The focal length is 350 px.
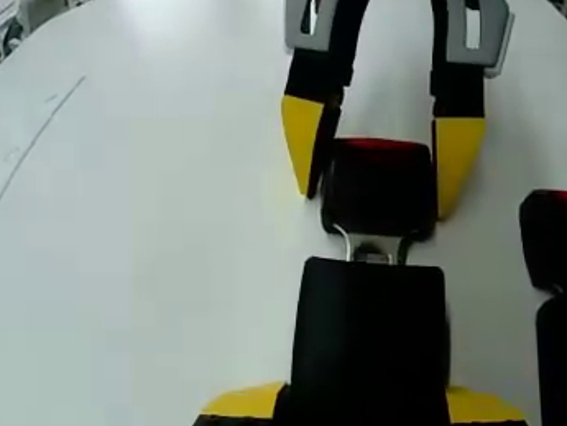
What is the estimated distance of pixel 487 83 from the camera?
8.55 inches

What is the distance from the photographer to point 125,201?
206 millimetres

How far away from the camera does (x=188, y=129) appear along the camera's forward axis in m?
0.234

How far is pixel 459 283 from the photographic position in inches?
5.44

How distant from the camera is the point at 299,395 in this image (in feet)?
0.324

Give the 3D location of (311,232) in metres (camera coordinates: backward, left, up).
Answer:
(-0.168, -0.014, -0.010)

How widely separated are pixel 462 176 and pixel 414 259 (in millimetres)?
44

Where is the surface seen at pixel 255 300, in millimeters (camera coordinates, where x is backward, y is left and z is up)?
(-153, 13, -39)

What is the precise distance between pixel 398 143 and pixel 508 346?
0.107m

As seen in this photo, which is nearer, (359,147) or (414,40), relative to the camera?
(359,147)

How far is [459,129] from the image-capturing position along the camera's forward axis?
13.2cm

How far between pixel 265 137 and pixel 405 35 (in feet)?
0.564

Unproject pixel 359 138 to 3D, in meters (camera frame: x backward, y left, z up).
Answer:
(-0.165, -0.036, 0.036)

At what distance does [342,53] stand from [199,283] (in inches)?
5.01

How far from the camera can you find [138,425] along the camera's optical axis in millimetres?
128

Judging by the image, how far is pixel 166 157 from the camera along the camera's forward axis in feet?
0.726

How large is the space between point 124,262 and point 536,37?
41.4 cm

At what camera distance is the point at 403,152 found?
6.14 inches

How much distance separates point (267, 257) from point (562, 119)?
227mm

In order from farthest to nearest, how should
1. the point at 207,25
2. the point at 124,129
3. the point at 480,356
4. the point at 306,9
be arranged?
the point at 207,25 > the point at 124,129 > the point at 306,9 > the point at 480,356

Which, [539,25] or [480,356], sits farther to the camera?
[539,25]

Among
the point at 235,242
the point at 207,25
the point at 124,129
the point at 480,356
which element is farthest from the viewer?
the point at 207,25

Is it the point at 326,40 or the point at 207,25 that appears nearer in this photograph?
the point at 326,40
